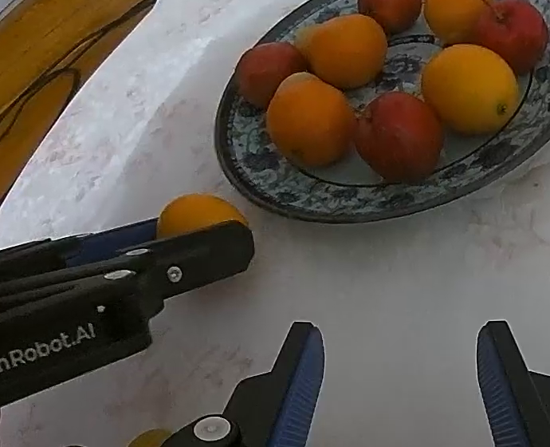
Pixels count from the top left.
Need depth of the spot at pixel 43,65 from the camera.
~20.9 in
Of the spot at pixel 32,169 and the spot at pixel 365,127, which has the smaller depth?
the spot at pixel 365,127
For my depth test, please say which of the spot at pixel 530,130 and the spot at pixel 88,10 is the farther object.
the spot at pixel 88,10
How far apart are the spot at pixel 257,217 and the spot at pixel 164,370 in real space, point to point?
~3.0 in
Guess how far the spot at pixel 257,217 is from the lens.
~8.4 in
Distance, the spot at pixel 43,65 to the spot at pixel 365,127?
~20.1 in
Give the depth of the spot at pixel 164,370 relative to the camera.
~7.6 in
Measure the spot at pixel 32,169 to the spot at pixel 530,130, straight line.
~14.5 in
